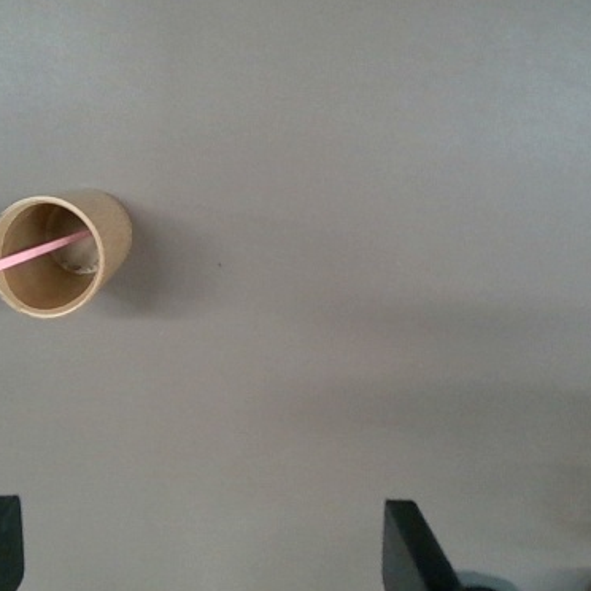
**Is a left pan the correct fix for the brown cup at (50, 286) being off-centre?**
yes

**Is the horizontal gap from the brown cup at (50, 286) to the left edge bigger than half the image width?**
no

